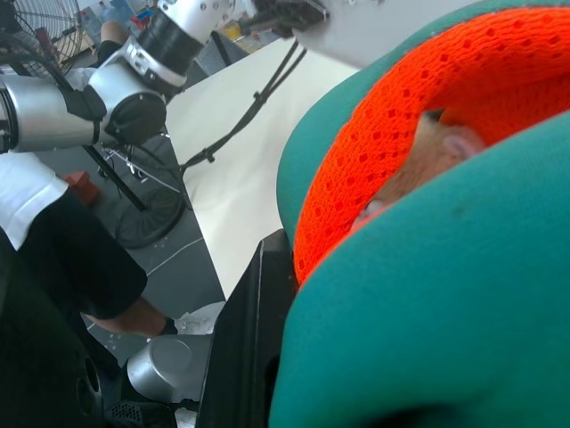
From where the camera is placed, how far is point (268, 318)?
62 millimetres

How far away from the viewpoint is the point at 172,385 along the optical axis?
1.380 ft

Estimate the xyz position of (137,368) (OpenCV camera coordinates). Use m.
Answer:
(-0.174, 0.190, 0.426)

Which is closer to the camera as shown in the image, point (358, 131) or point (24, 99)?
point (358, 131)

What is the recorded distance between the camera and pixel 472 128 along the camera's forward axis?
0.083m

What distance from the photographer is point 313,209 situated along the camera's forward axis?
0.061 m

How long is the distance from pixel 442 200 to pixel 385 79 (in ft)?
0.089

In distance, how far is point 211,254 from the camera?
0.369 m

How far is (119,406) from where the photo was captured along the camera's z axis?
372mm

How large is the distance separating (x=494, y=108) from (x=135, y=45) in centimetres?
33.8

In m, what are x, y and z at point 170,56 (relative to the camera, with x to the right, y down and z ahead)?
(-0.103, -0.147, 0.328)

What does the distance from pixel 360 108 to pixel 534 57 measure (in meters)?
0.033

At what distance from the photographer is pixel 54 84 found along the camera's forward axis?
31.3 centimetres

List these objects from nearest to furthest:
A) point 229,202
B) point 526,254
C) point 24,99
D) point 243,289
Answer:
point 526,254
point 243,289
point 24,99
point 229,202

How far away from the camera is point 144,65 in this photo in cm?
33.2

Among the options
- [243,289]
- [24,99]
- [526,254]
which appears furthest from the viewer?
[24,99]

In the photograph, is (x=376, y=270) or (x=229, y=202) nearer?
(x=376, y=270)

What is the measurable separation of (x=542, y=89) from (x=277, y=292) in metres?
0.067

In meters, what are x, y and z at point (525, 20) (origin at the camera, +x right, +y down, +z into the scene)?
(0.042, -0.033, 0.059)

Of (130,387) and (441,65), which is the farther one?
(130,387)

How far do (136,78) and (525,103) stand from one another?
342 mm

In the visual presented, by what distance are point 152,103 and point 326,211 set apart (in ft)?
1.100

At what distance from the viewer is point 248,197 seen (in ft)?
1.339
